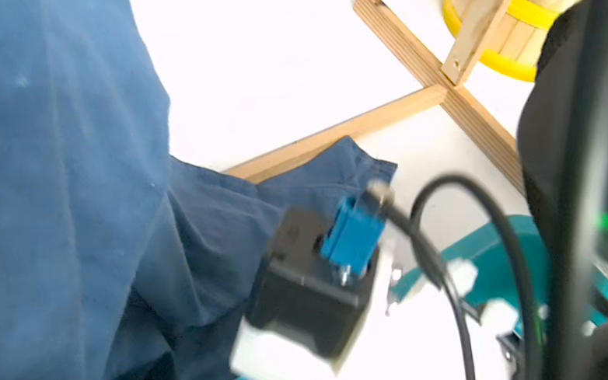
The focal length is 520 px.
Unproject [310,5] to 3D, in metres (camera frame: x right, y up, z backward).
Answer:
(0.005, 0.169, -0.569)

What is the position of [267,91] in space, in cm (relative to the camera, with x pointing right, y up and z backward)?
(-3.3, 7.8, -48.1)

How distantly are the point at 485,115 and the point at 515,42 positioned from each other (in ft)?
0.319

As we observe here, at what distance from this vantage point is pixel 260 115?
0.462 meters

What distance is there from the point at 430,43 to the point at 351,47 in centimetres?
8.5

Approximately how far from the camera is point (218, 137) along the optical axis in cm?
43.7

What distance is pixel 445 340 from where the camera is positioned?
14.9cm

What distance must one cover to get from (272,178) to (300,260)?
28.3 cm

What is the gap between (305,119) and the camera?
18.47 inches

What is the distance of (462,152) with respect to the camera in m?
0.483

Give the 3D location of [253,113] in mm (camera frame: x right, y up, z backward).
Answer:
(-45, 58, -461)

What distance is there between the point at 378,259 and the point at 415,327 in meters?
0.021

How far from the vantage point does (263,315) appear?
0.437 feet

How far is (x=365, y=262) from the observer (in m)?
0.133

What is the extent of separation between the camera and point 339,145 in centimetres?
44.3

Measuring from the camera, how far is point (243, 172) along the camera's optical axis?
0.412 metres
